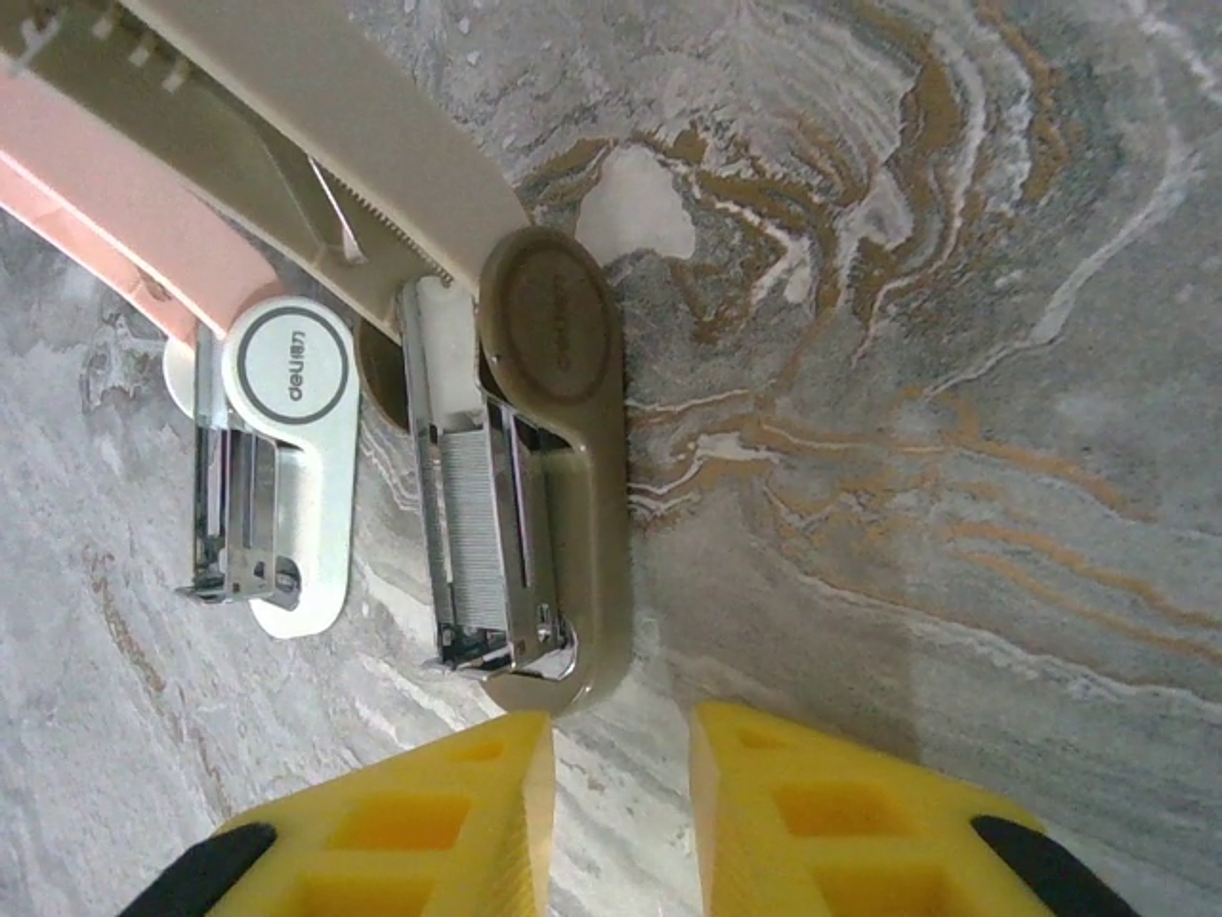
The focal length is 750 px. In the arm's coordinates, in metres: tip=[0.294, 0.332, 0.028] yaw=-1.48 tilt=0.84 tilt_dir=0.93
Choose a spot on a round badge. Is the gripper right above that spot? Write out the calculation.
Round badge: at (296, 373)
Where the gripper would land: (667, 725)
Gap right in the image ≈ -0.066 m
Gap up in the image ≈ 0.055 m
Image right, in the arm's axes = (cos(yaw), sin(yaw)) = (cos(-1.48), sin(-1.48)) = (0.091, -0.996)
Image up, in the arm's axes = (-sin(yaw), cos(yaw)) = (0.996, 0.091)
Move = gap right * image right + gap up * image up = -0.066 * (0.091, -0.996) + 0.055 * (0.996, 0.091) = (0.049, 0.071) m
New position = tip + move = (0.294, 0.332) + (0.049, 0.071) = (0.343, 0.403) m
Length of the move = sqrt(0.049^2 + 0.071^2) = 0.086 m
Lined up (within 0.02 m)? 0.086 >= 0.02, so no
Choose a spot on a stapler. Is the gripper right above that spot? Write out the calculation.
Stapler: at (306, 488)
Where the gripper would land: (667, 725)
Gap right in the image ≈ -0.074 m
Gap up in the image ≈ 0.036 m
Image right, in the arm's axes = (cos(yaw), sin(yaw)) = (cos(-1.48), sin(-1.48)) = (0.091, -0.996)
Image up, in the arm's axes = (-sin(yaw), cos(yaw)) = (0.996, 0.091)
Move = gap right * image right + gap up * image up = -0.074 * (0.091, -0.996) + 0.036 * (0.996, 0.091) = (0.029, 0.077) m
New position = tip + move = (0.294, 0.332) + (0.029, 0.077) = (0.323, 0.409) m
Length of the move = sqrt(0.029^2 + 0.077^2) = 0.082 m
Lined up (within 0.02 m)? 0.082 >= 0.02, so no
